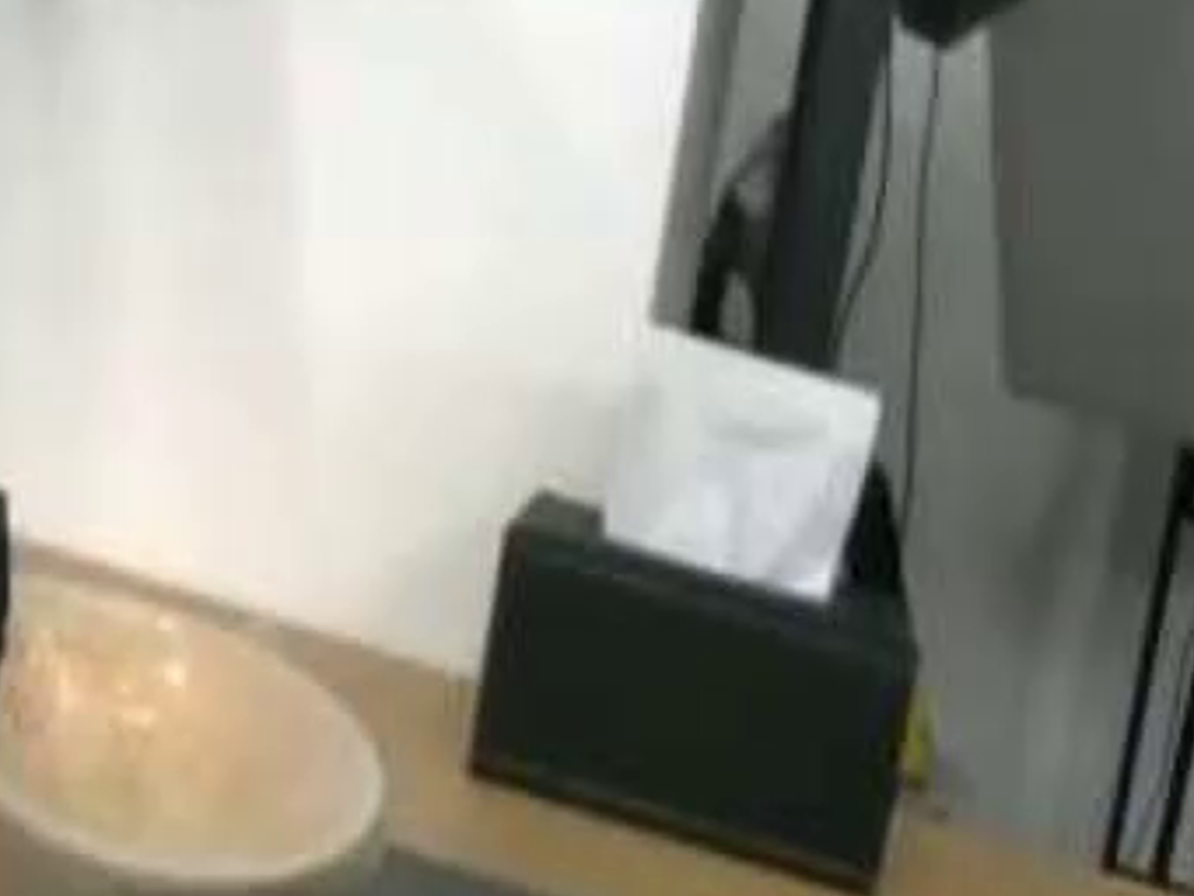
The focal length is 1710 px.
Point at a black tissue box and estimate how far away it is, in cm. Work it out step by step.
Location: (663, 694)
Edge pixels: (492, 627), (901, 752)
Size in the image = √((901 − 492)² + (752 − 627)²) = 428 px
Real size ≈ 19.0 cm
Distance = focal length × real size ÷ size in the image = 1710 × 19.0 ÷ 428 = 75.9 cm
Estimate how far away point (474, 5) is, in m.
0.926
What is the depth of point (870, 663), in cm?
76.5
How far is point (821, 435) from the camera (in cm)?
84.3
